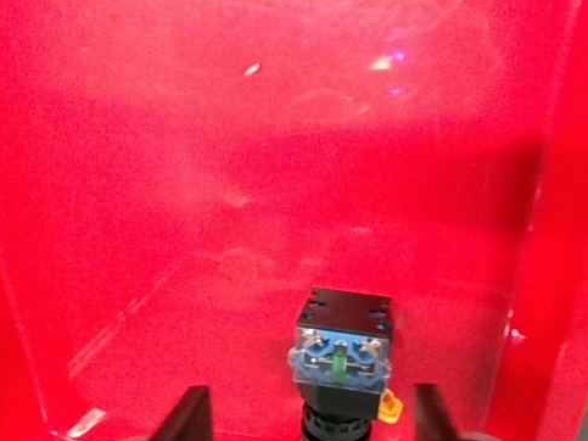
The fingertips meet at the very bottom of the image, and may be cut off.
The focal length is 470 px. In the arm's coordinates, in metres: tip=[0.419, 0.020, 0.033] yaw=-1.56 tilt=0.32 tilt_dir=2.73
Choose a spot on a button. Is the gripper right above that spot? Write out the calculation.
Button: at (342, 369)
Where the gripper would land: (316, 414)
Gap right in the image ≈ 0.009 m
Gap up in the image ≈ 0.021 m
Image right, in the arm's axes = (cos(yaw), sin(yaw)) = (cos(-1.56), sin(-1.56)) = (0.011, -1.000)
Image up, in the arm's axes = (-sin(yaw), cos(yaw)) = (1.000, 0.011)
Move = gap right * image right + gap up * image up = 0.009 * (0.011, -1.000) + 0.021 * (1.000, 0.011) = (0.021, -0.009) m
Target = tip + move = (0.419, 0.020) + (0.021, -0.009) = (0.440, 0.011) m
Distance to move = sqrt(0.021^2 + (-0.009)^2) = 0.023 m
Lined up (within 0.02 m)? 0.023 >= 0.02, so no
